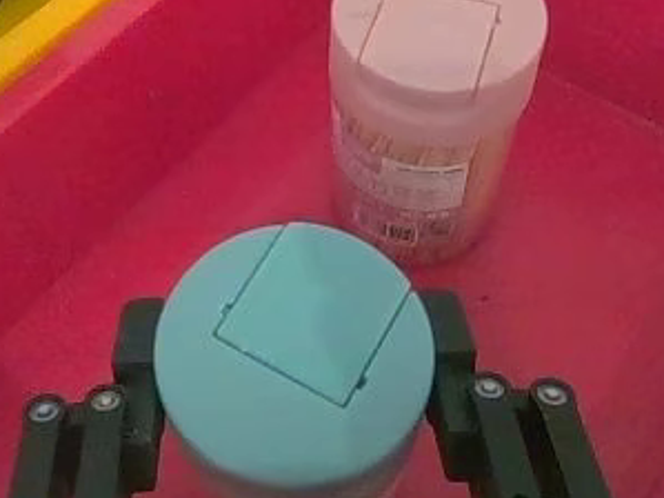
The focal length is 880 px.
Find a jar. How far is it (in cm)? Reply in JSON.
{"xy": [438, 18], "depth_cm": 19.9}
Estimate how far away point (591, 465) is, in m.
0.126
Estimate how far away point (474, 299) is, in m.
0.245
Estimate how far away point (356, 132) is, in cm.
21.1
